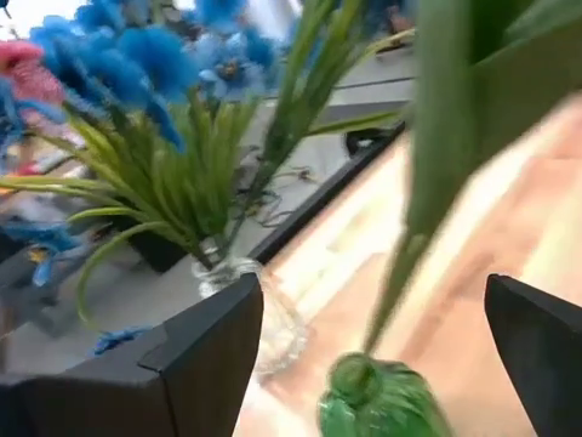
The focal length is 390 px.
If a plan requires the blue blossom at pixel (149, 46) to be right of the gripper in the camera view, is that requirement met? no
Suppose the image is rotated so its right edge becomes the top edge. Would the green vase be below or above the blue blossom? above
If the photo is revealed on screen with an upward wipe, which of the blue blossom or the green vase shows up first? the green vase
